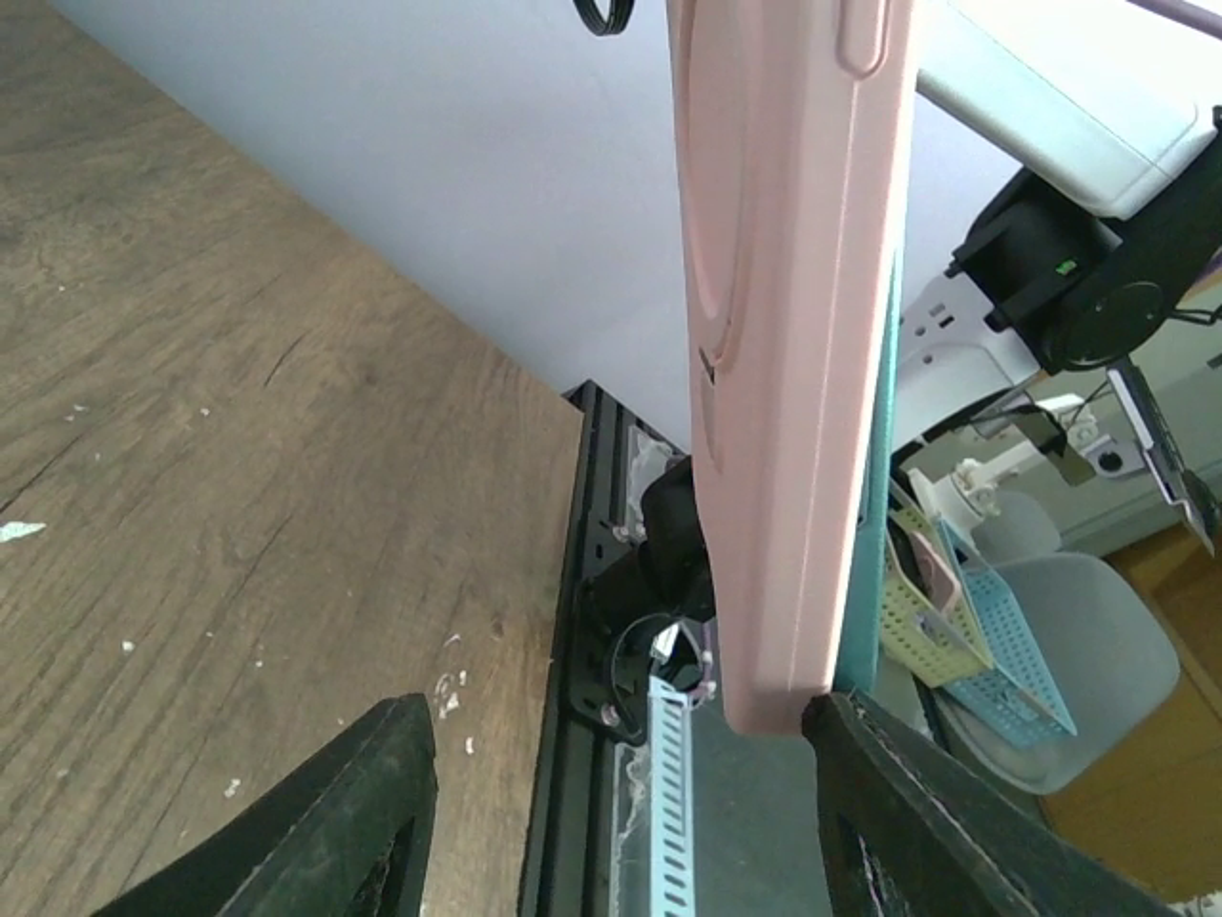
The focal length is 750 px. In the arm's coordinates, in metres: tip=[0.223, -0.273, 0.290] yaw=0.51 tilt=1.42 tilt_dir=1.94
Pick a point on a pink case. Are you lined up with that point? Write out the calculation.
Pink case: at (783, 344)
Going straight down, the gripper lands at: (623, 737)
Gap right in the picture: about -0.021 m (measured in the arm's xy plane; from this camera angle, the point appears right of the landing spot)
Gap up in the picture: about 0.010 m
Picture right, in the arm's axes = (cos(yaw), sin(yaw)) = (cos(0.51), sin(0.51)) = (0.873, 0.488)
Picture up, in the arm's axes = (-sin(yaw), cos(yaw)) = (-0.488, 0.873)
Move = gap right * picture right + gap up * picture up = -0.021 * (0.873, 0.488) + 0.010 * (-0.488, 0.873) = (-0.023, -0.002) m
New position = tip + move = (0.223, -0.273) + (-0.023, -0.002) = (0.200, -0.275) m
Length of the move = sqrt((-0.023)^2 + (-0.002)^2) = 0.023 m
Lined up (within 0.02 m)? 0.023 >= 0.02, so no
